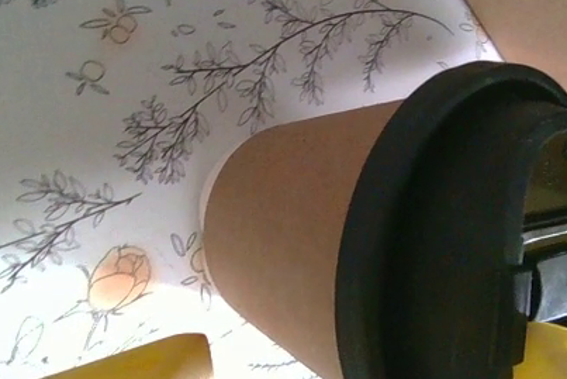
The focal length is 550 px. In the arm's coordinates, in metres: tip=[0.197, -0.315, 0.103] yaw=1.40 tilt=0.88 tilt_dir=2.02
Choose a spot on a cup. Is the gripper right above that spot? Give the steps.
Cup: at (304, 224)
Going straight down, the gripper lands at: (361, 355)
Error right in the picture ≈ 0.006 m, after correcting for the viewing angle (in raw pixels, the point is left of the landing spot)
Error up in the picture ≈ 0.020 m
Picture right, in the arm's axes = (cos(yaw), sin(yaw)) = (cos(1.40), sin(1.40)) = (0.170, 0.985)
Picture up, in the arm's axes = (-sin(yaw), cos(yaw)) = (-0.985, 0.170)
Move = error right * picture right + error up * picture up = 0.006 * (0.170, 0.985) + 0.020 * (-0.985, 0.170) = (-0.019, 0.009) m
Goal = tip + move = (0.197, -0.315) + (-0.019, 0.009) = (0.178, -0.306) m
Length of the move = sqrt((-0.019)^2 + 0.009^2) = 0.021 m
Lined up (within 0.02 m)? 0.021 >= 0.02, so no
